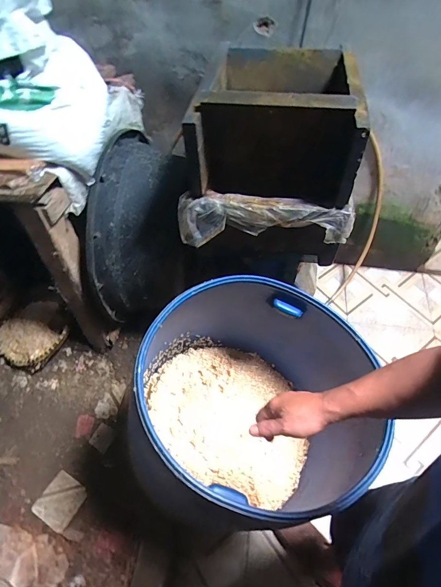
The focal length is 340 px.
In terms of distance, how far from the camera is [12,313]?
1.61 meters

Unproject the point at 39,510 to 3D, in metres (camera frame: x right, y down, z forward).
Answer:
(-0.598, 0.714, 1.105)

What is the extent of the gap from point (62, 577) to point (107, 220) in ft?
3.50

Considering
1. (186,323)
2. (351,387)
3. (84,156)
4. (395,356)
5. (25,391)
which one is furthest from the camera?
(395,356)

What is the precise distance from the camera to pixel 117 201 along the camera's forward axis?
3.333 feet

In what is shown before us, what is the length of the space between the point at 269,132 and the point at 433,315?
1370mm

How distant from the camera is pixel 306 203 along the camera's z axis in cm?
78.1

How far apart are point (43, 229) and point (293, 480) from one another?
1033 millimetres

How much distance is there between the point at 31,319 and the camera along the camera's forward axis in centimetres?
145.4

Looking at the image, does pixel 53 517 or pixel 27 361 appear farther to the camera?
pixel 27 361

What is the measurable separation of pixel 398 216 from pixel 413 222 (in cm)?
8.2

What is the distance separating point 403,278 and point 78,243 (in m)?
1.53

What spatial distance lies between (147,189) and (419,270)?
1429 millimetres

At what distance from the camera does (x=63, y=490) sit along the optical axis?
3.742 feet

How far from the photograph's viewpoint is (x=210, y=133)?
77.4cm

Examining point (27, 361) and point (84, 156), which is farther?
point (27, 361)

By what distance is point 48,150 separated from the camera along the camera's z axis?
2.742ft

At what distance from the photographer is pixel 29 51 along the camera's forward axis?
2.556ft

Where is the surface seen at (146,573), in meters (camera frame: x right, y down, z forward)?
(-0.226, 0.860, 1.028)

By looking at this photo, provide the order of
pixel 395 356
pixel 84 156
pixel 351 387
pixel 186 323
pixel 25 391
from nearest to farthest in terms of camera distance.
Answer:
pixel 351 387 → pixel 84 156 → pixel 186 323 → pixel 25 391 → pixel 395 356

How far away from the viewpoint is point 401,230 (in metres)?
1.55

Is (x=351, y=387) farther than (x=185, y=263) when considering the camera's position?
No

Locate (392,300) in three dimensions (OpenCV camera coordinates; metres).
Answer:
(0.864, 0.033, 1.683)
